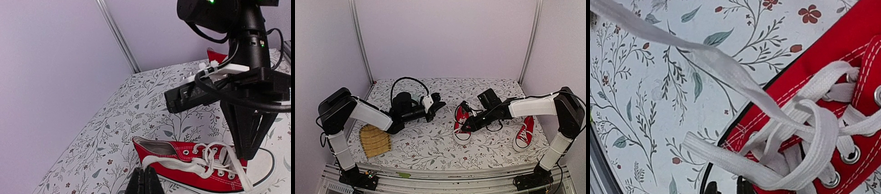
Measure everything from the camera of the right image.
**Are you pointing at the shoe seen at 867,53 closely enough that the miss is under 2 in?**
no

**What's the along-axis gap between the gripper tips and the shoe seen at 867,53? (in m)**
0.019

